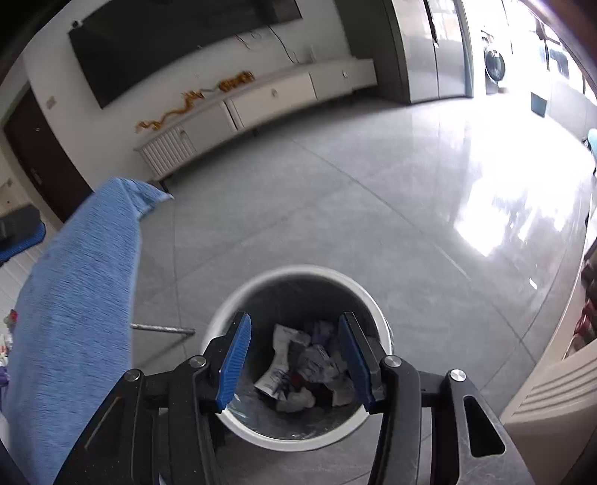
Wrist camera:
What depth would a depth sensor at the camera report for the round grey waste bin at pixel (x=298, y=358)?
a: 1.092 m
b: 0.366 m
c: 0.632 m
d: 0.212 m
-> b: 0.366 m
What distance separates pixel (x=253, y=133) from the camera?
a: 1.531 m
b: 3.199 m
-> a: 1.531 m
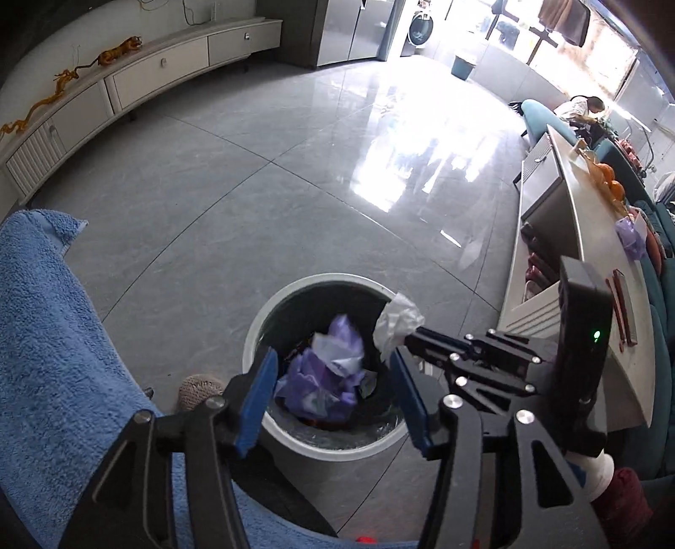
What depth would a depth sensor at the camera report for the crumpled white paper at pixel (x=397, y=323)?
a: 1.489 m
b: 0.207 m
c: 0.772 m
d: 0.400 m
-> b: 0.207 m
What distance separates the round white-rimmed trash bin at pixel (x=338, y=452) from the camera?
a: 0.260 m
b: 0.139 m
-> a: 0.260 m
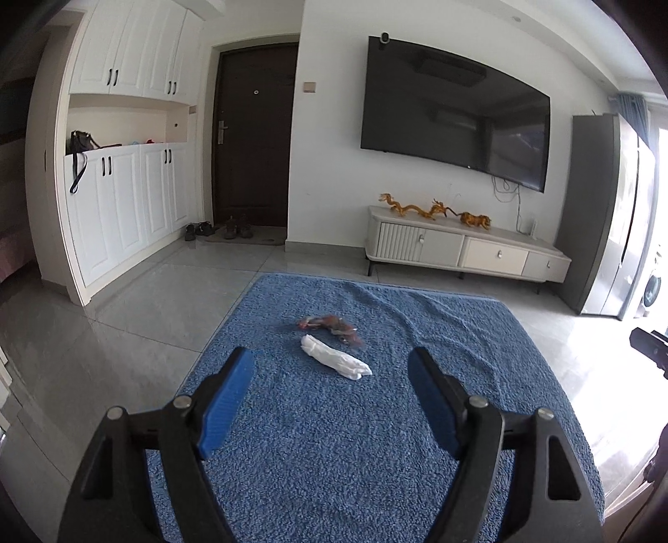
What depth would a depth sensor at the camera report for the crumpled white tissue at pixel (x=336, y=362)?
a: 0.234 m
b: 0.339 m
-> b: 0.339 m
What distance separates the blue towel-covered table at pixel (x=334, y=451) from the camera?
a: 0.569 m
b: 0.363 m
c: 0.890 m
d: 0.232 m
-> d: 0.232 m
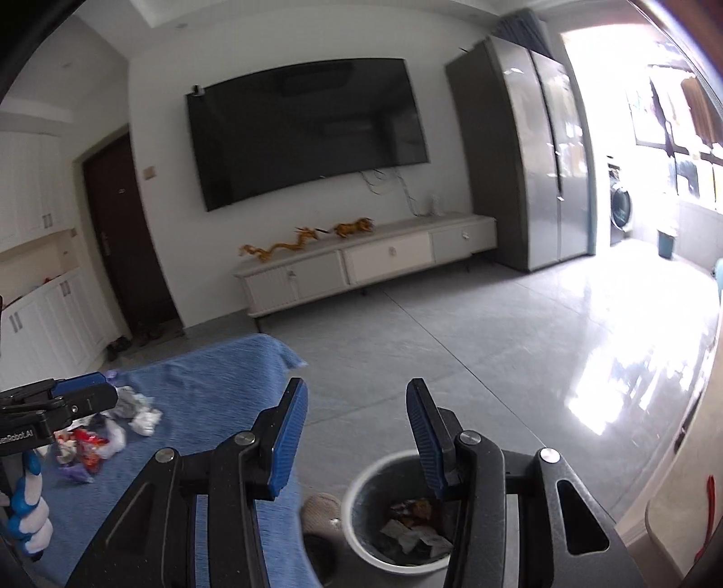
What depth would a depth sensor at the camera report for the knit slipper at pixel (x=321, y=509)?
a: 0.207 m
b: 0.343 m
c: 0.566 m
-> c: 0.566 m
What distance separates the white-rimmed trash bin at pixel (x=361, y=488) from the camera?
a: 1.095 m
b: 0.279 m
c: 0.694 m
d: 0.440 m
-> d: 0.440 m
